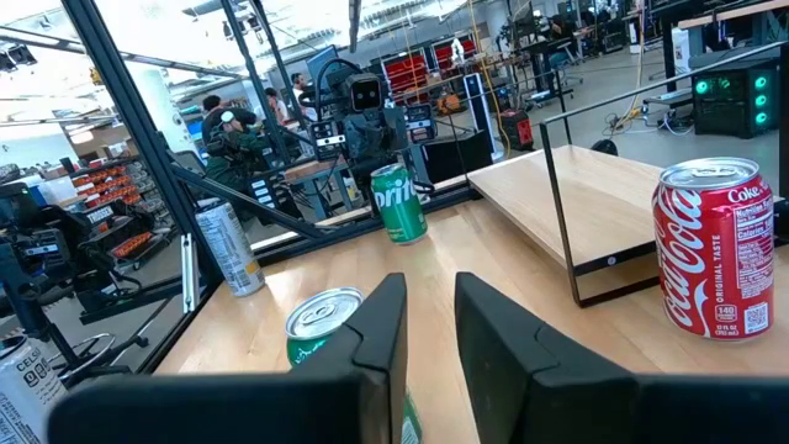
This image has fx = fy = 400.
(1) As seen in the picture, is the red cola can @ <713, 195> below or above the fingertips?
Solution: above
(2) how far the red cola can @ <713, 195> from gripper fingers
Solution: about 233 millimeters
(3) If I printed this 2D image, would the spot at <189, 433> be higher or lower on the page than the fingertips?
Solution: lower
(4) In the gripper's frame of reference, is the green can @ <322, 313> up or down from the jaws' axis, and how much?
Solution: down 87 millimeters
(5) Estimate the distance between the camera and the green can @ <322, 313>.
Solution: about 252 millimeters
